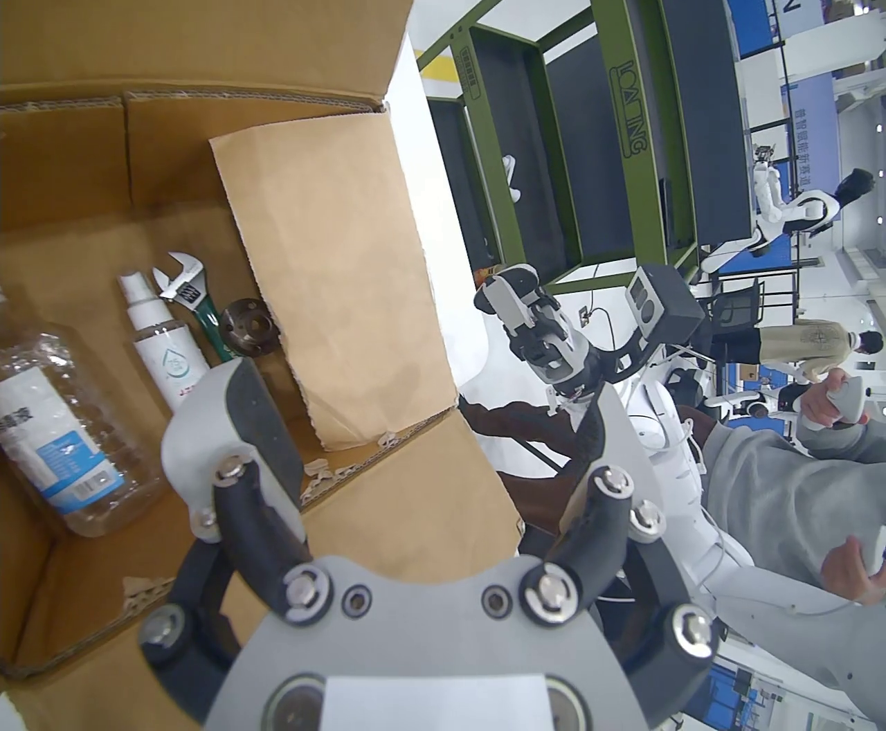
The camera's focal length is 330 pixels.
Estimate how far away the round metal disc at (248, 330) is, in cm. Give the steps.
Actual size ≈ 5.5 cm
Opposite edges: (234, 301), (261, 356)
Size in pixels = √((261 − 234)² + (356 − 301)²) = 61 px
Distance = focal length × actual size ÷ size in pixels = 330 × 5.5 ÷ 61 = 29.8 cm
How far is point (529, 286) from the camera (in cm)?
29.2
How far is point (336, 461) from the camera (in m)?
0.24
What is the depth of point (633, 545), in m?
0.08
